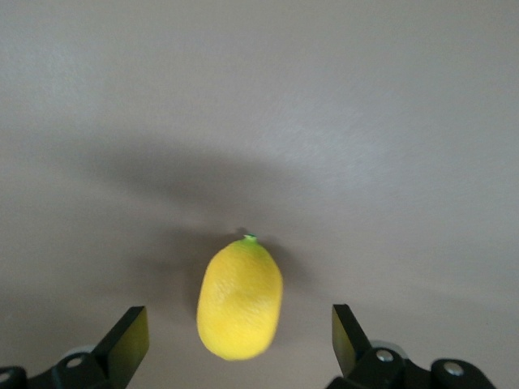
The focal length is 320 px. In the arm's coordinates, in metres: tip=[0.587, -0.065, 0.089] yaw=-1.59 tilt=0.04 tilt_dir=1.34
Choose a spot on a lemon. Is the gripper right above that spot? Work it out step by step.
Lemon: pixel (240, 299)
Going straight down, the gripper lands at: (248, 273)
Gap right in the picture ≈ -0.006 m
Gap up in the picture ≈ -0.015 m
Picture right, in the arm's axes = (cos(yaw), sin(yaw)) = (cos(-1.59), sin(-1.59)) = (-0.019, -1.000)
Picture up, in the arm's axes = (-sin(yaw), cos(yaw)) = (1.000, -0.019)
Move = gap right × picture right + gap up × picture up = -0.006 × (-0.019, -1.000) + (-0.015) × (1.000, -0.019) = (-0.015, 0.006) m
Target = tip + move = (0.587, -0.065) + (-0.015, 0.006) = (0.572, -0.059) m
Distance to move = √((-0.015)² + 0.006²) = 0.016 m
Lined up (within 0.02 m)? 0.016 < 0.02, so yes
